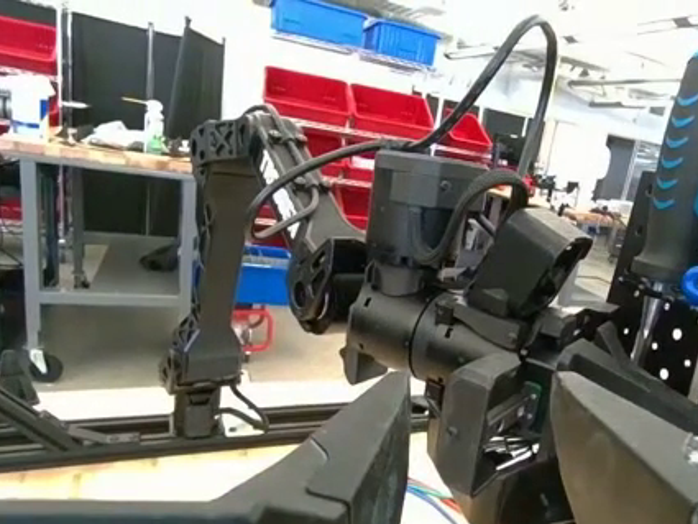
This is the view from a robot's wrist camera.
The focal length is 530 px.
Which direction, right or left, do you sweep the black handle to get it farther from the gripper, as the camera sees it? Answer: right
For 'the gripper does not have the black handle on its ___ side' to be accurate in the camera view, which word goes in the blank, left or right? Answer: left
